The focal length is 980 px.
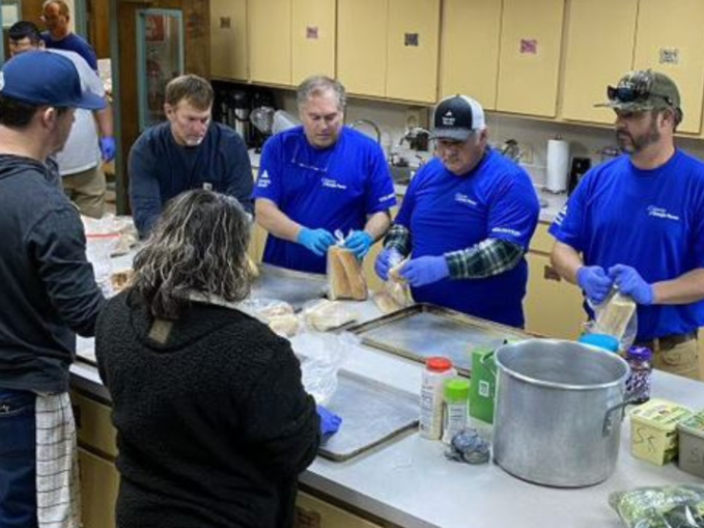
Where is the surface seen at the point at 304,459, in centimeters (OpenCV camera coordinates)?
(-9, 38, 193)

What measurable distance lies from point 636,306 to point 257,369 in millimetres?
1325

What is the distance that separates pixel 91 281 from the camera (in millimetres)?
2368

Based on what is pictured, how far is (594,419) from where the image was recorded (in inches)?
76.0

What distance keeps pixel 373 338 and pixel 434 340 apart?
0.58 feet

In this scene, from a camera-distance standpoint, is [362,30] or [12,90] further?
[362,30]

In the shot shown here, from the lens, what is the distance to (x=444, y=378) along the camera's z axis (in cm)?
218

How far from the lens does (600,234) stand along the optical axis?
9.80ft

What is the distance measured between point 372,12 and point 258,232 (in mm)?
1422

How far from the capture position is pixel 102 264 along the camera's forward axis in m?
3.40

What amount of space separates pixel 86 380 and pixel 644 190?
66.1 inches

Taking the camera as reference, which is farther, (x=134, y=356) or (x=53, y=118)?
(x=53, y=118)

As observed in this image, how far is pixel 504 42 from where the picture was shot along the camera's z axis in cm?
508

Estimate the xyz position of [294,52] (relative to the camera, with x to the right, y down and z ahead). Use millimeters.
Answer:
(-350, -1301, 6032)

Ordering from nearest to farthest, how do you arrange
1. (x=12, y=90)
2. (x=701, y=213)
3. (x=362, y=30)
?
1. (x=12, y=90)
2. (x=701, y=213)
3. (x=362, y=30)

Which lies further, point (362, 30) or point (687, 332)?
point (362, 30)

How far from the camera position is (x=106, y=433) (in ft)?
8.71

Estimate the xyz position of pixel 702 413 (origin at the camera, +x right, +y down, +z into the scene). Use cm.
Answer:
(77, 33, 215)

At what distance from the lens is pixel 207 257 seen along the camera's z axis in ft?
6.03

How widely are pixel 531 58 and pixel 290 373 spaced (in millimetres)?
3551

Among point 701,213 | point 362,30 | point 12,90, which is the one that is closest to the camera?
point 12,90

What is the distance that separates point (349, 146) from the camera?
3560 millimetres

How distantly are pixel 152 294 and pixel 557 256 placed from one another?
5.23 ft
